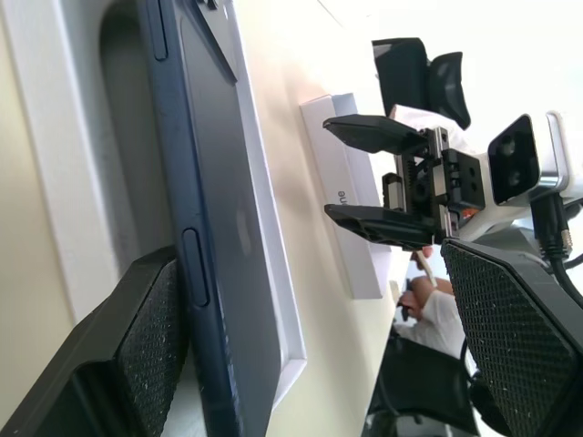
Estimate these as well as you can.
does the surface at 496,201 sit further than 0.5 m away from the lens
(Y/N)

N.

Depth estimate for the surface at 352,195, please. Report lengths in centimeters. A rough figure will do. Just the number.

35

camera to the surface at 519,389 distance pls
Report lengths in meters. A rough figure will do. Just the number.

0.07

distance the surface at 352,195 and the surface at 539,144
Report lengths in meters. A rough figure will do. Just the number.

0.18

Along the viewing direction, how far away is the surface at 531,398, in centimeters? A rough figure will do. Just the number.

6

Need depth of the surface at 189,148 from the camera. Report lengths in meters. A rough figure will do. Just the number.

0.08

